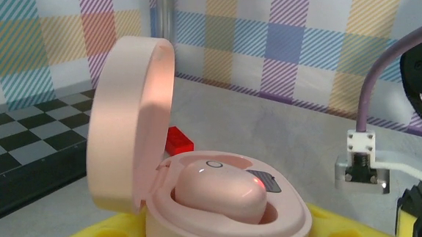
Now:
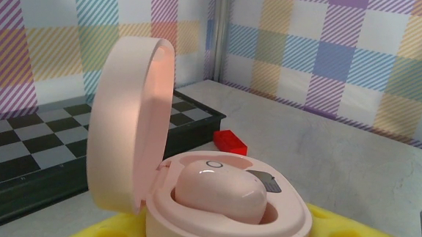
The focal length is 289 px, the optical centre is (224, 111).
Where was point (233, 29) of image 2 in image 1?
[179, 17]
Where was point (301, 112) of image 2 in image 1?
[256, 99]
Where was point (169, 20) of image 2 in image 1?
[104, 10]
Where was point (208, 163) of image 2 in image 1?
on the gripper
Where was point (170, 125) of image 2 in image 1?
hidden
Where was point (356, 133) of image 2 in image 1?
[311, 116]
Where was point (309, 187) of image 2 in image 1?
hidden
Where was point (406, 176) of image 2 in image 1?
hidden
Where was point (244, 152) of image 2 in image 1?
[191, 150]
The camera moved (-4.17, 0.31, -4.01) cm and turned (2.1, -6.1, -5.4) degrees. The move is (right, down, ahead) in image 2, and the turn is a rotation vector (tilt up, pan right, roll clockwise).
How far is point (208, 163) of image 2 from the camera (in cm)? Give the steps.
Match in image 1: it moves with the camera, so can't triangulate
Depth by eye ≈ 7.0 cm
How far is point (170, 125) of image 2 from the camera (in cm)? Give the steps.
Match in image 1: hidden, so can't triangulate
Depth by eye ≈ 47.0 cm
